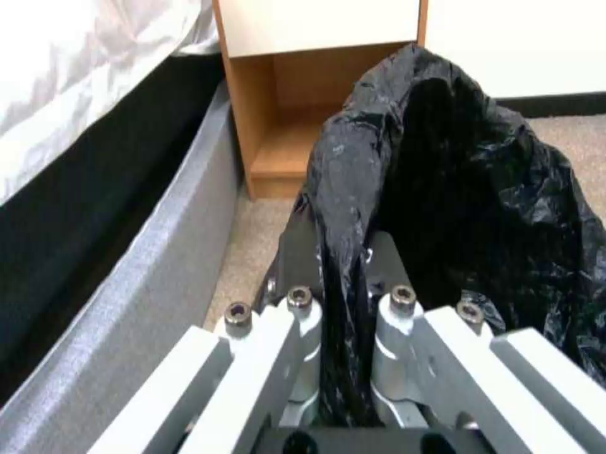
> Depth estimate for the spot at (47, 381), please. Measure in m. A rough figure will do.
0.31 meters
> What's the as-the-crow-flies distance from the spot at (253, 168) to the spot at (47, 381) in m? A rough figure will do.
0.53 meters
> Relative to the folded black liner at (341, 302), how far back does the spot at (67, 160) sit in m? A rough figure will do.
0.24 meters
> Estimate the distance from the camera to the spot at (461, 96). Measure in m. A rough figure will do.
0.17 meters
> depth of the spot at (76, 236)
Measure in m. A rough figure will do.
0.36 meters
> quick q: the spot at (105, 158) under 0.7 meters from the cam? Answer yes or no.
Yes
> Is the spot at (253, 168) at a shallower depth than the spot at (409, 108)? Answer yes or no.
No
